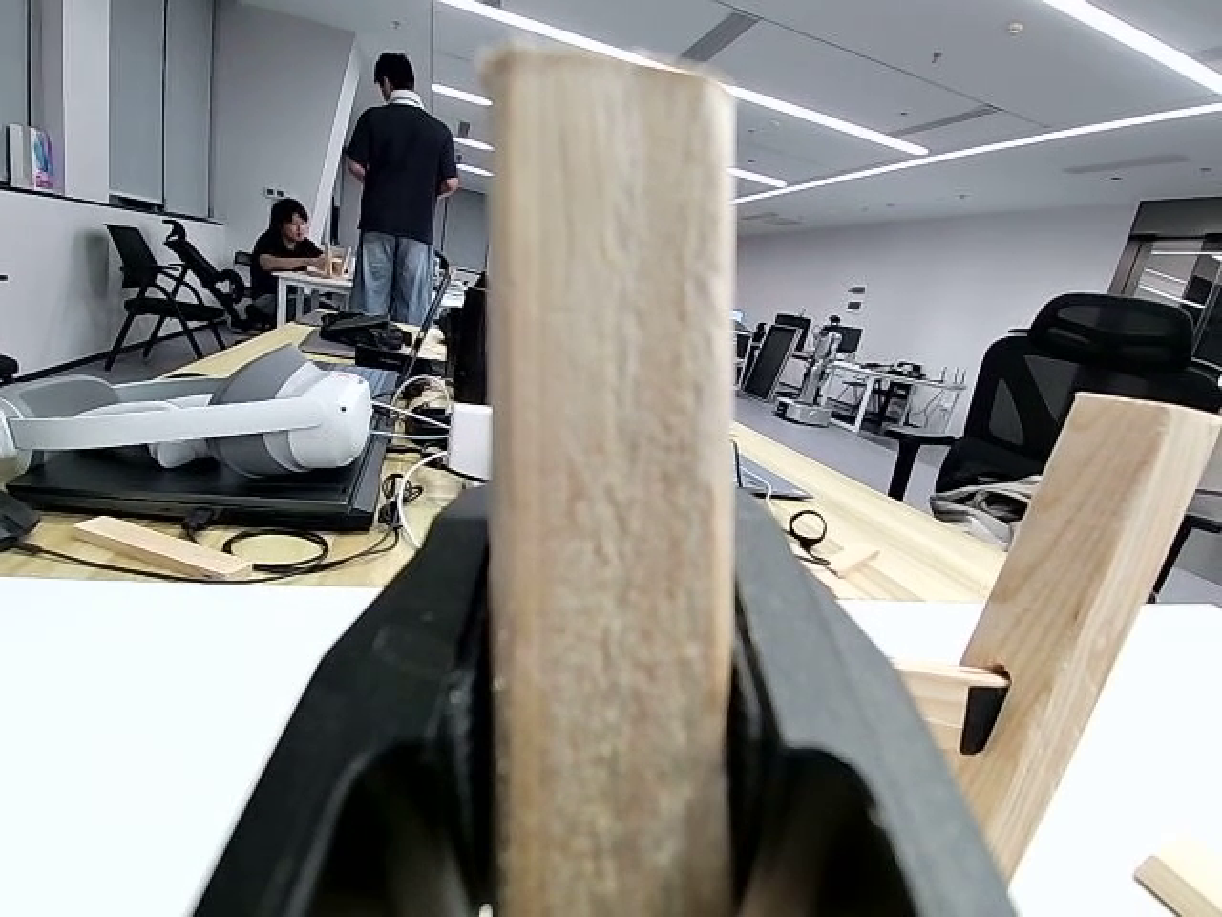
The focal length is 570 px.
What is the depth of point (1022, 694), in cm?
16.8
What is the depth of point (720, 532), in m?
0.059
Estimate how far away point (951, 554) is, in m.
0.769
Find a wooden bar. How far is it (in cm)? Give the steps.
Position in the image: (613, 220)
Opposite edges: (497, 483), (726, 483)
Apparent size = 726 - 497 = 229 px
True size ≈ 2.3 cm
Distance from the camera = focal length · true size / apparent size = 570 · 2.3 / 229 = 5.7 cm
